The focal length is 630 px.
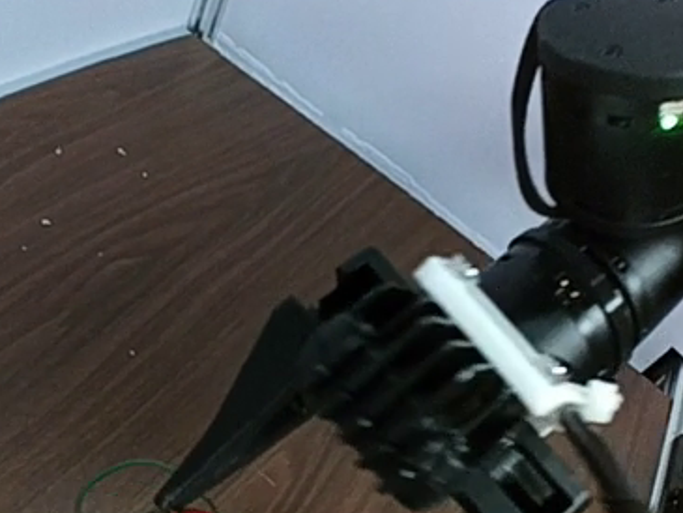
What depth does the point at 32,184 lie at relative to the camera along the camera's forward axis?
1.594 feet

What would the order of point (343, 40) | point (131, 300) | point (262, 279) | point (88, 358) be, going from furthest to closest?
point (343, 40) → point (262, 279) → point (131, 300) → point (88, 358)

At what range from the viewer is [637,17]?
153 millimetres

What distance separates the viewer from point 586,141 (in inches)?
6.23

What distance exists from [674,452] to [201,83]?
62.9 centimetres

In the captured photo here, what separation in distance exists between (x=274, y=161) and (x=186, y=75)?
0.16m

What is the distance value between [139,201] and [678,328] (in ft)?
1.90

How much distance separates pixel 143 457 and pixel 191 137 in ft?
1.09

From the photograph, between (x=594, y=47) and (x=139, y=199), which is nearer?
(x=594, y=47)

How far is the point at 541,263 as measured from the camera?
0.19 meters

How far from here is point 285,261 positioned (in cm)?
53.6

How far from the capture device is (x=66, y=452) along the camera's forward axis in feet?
1.17

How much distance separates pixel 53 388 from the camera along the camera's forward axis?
38.0cm

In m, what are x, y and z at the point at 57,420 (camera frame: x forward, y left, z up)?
(0.367, 0.183, -0.103)

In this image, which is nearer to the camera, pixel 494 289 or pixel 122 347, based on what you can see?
pixel 494 289

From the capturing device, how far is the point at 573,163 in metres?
0.17

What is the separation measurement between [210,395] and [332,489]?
0.10m

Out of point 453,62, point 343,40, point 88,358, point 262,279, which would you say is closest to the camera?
point 88,358

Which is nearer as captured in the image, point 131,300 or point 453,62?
point 131,300

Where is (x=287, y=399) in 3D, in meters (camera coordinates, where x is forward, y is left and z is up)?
(0.177, 0.016, -0.041)

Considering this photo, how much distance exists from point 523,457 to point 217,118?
54.4cm

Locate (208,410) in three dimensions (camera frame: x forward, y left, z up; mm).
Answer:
(414, 91, -104)

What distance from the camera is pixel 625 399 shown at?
572 millimetres
